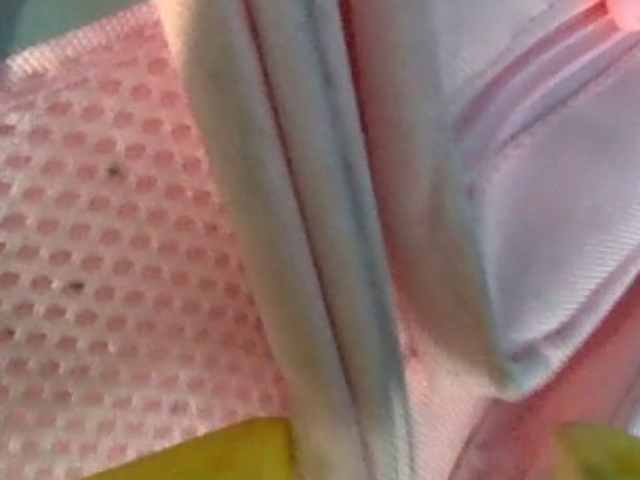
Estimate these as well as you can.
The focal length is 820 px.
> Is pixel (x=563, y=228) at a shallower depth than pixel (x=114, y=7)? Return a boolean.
false
